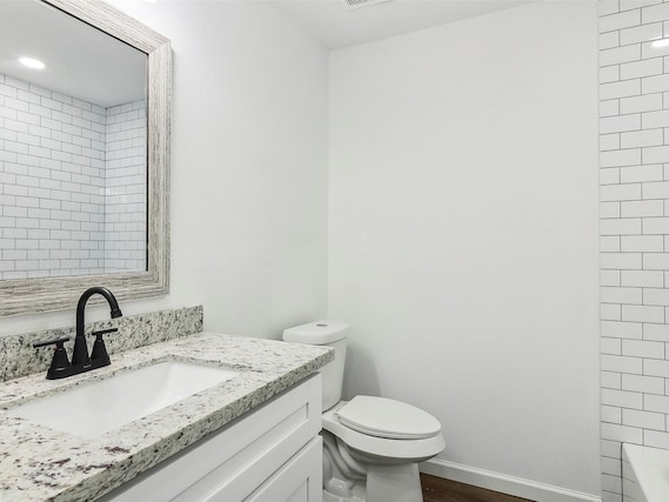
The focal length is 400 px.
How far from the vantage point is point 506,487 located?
6.53 feet

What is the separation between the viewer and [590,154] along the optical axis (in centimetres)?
187

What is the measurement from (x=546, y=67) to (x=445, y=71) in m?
0.49

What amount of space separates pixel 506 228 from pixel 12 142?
1.96 m

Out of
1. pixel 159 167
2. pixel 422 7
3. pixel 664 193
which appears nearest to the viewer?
pixel 159 167

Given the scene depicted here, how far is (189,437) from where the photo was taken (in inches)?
29.2

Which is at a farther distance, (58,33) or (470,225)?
(470,225)

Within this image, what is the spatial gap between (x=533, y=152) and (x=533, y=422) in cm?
132

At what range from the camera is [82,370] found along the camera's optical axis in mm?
1017

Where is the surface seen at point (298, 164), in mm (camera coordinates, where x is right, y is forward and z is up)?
(-198, 2193, 472)

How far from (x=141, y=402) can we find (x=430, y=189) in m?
1.71

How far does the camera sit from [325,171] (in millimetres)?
2469

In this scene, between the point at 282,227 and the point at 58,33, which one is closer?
the point at 58,33

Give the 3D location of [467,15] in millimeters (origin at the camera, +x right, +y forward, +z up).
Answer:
(694, 2104, 1228)

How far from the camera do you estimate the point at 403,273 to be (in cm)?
227

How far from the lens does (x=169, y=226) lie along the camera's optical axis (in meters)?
1.42

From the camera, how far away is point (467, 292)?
6.94 ft

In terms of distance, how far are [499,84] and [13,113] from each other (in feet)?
6.61

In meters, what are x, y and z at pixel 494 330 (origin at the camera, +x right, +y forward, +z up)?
(0.81, 2.05, -0.41)

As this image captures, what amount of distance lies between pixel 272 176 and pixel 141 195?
2.50 feet

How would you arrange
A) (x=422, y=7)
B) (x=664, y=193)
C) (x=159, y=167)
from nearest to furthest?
(x=159, y=167) → (x=664, y=193) → (x=422, y=7)

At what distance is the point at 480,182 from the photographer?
6.88 feet

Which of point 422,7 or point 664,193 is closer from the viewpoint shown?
point 664,193
